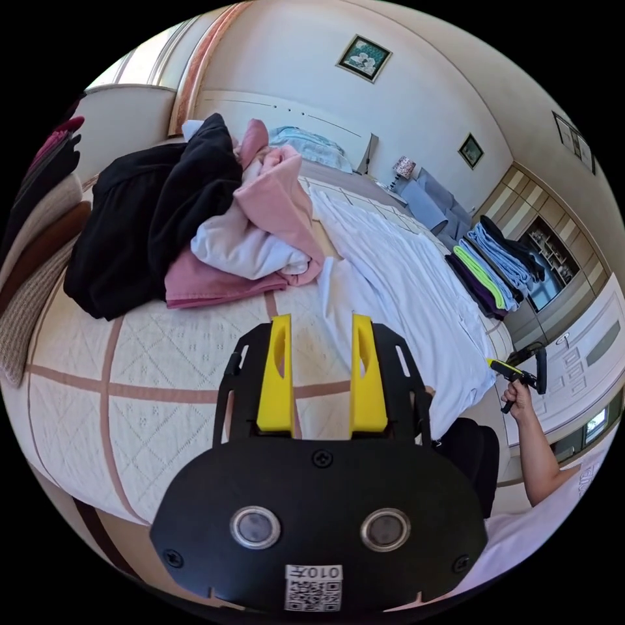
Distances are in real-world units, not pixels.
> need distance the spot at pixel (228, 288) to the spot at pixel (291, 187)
12.8 centimeters
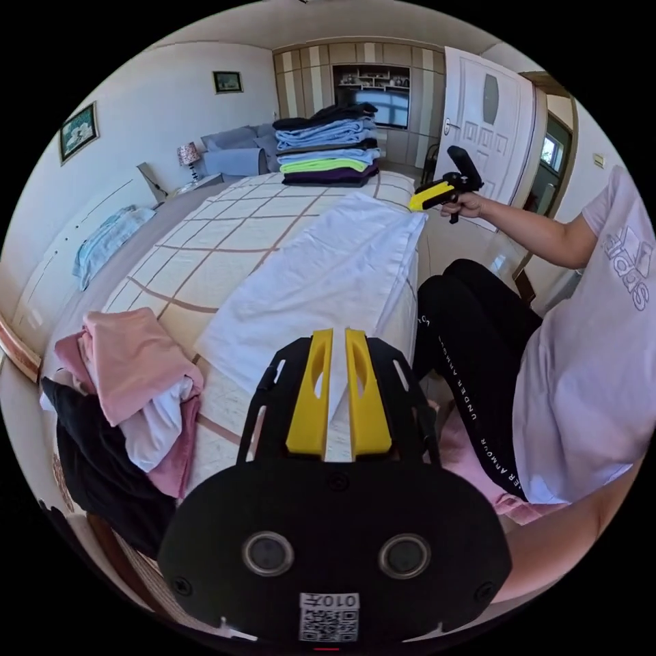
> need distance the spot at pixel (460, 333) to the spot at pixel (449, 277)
13.1 centimeters
